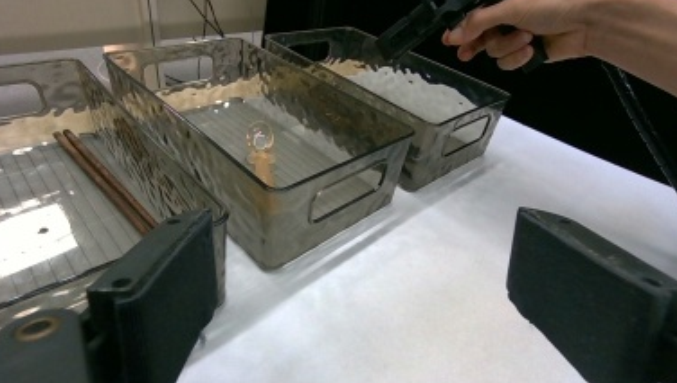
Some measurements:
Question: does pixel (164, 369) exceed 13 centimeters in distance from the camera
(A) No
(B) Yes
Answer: (A)

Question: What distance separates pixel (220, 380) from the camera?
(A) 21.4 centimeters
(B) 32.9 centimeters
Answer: (A)

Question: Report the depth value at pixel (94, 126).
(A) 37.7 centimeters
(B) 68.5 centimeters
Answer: (A)

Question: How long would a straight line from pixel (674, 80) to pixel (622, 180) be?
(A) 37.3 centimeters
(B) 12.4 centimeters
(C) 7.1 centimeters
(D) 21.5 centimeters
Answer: (D)

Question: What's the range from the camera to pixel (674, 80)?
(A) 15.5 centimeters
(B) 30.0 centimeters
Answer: (B)

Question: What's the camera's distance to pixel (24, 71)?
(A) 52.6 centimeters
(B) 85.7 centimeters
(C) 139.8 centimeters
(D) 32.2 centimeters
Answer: (D)

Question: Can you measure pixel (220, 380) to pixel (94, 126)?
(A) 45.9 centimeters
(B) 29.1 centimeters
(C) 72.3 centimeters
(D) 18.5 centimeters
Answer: (B)

